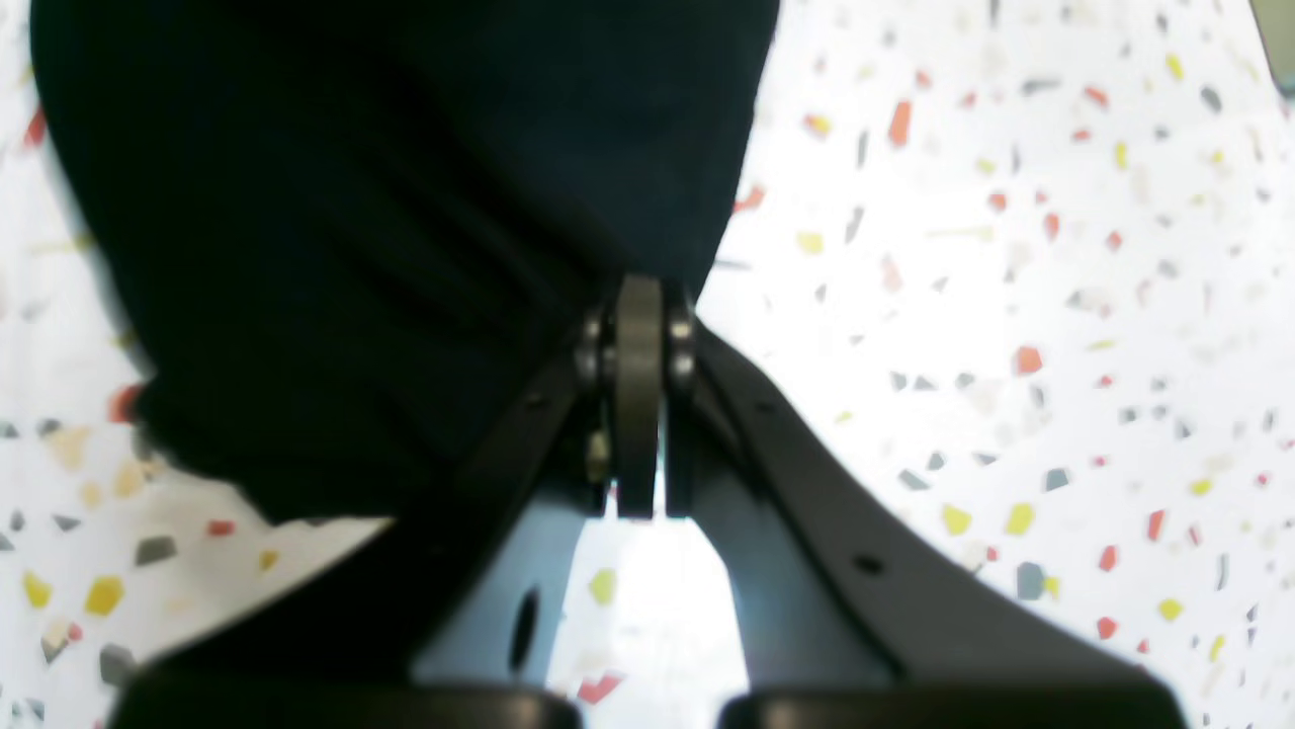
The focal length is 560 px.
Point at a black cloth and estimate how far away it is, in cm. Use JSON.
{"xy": [405, 204], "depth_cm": 17.4}
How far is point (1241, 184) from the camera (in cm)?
22.8
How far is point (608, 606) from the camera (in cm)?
18.6
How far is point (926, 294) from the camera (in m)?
0.21
